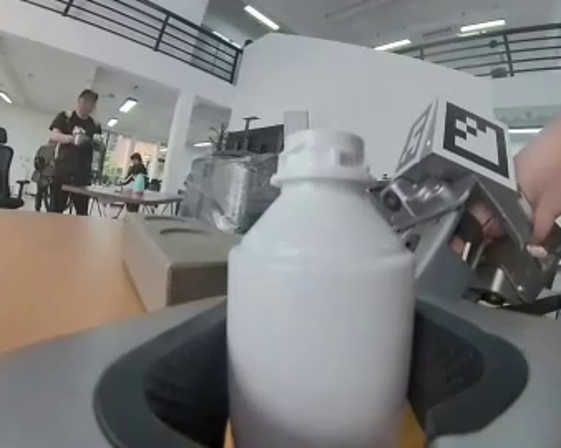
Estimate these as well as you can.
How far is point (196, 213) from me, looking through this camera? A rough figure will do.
1.9m, roughly.

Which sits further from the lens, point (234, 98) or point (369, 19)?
Farther: point (369, 19)

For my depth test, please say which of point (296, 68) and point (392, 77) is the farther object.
Point (296, 68) sits farther back.

